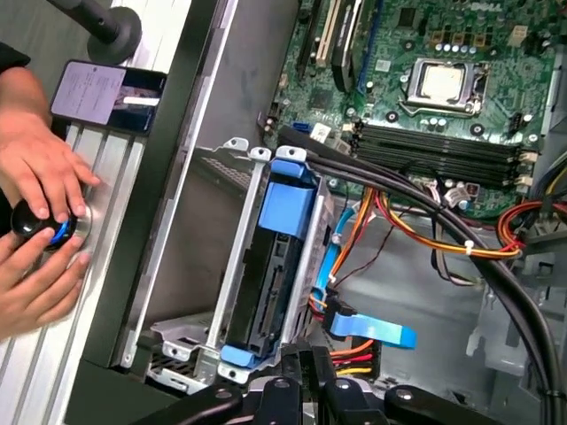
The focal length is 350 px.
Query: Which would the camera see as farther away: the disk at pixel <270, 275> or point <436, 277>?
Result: point <436, 277>
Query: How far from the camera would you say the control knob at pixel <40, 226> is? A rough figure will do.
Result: about 38 centimetres
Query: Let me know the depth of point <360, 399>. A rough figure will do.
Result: about 10 centimetres
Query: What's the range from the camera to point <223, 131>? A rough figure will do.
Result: about 29 centimetres
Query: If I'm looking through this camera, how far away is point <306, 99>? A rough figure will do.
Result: about 36 centimetres
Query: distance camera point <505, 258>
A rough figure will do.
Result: about 22 centimetres
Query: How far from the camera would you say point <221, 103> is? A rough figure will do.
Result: about 28 centimetres
